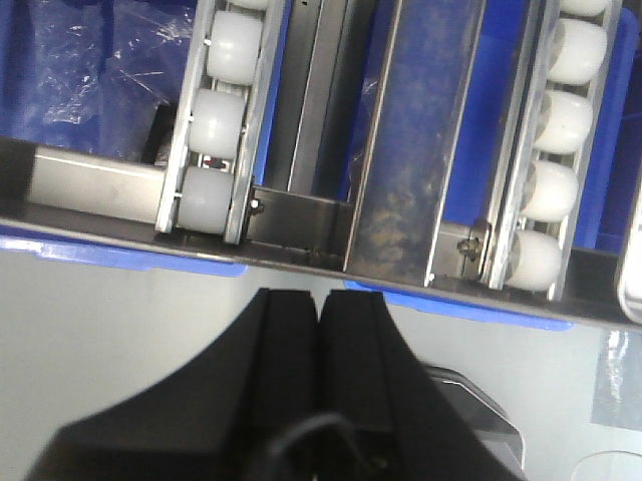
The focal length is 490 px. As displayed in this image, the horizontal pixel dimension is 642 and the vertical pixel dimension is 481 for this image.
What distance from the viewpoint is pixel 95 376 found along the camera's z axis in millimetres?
888

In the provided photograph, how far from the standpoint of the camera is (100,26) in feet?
2.114

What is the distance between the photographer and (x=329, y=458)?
7.6cm

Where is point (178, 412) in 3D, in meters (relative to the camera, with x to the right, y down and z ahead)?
(-0.018, 0.027, 0.069)

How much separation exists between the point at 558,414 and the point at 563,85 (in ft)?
3.055

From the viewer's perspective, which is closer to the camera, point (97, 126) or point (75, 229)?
point (75, 229)

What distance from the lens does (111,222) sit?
0.225 metres

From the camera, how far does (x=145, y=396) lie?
7.4cm

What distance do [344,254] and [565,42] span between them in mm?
147

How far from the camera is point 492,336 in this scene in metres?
0.955

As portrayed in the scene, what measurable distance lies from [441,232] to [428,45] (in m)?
0.095

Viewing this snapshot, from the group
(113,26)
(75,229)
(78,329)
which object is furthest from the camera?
(78,329)

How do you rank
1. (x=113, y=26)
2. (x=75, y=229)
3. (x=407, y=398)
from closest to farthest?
(x=407, y=398) → (x=75, y=229) → (x=113, y=26)

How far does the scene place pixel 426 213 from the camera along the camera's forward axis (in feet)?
0.728

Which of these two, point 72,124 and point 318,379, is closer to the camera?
point 318,379

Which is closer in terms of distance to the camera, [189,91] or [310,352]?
[310,352]

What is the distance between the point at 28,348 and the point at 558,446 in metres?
1.009

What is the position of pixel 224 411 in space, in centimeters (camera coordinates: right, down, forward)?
(-1.2, 2.7, 6.9)

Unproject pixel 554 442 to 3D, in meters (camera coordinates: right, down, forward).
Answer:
(0.485, 0.440, 0.971)

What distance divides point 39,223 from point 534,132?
0.738ft

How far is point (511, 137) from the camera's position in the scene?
24.0 centimetres

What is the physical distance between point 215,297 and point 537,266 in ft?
2.521

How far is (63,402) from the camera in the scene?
2.873ft
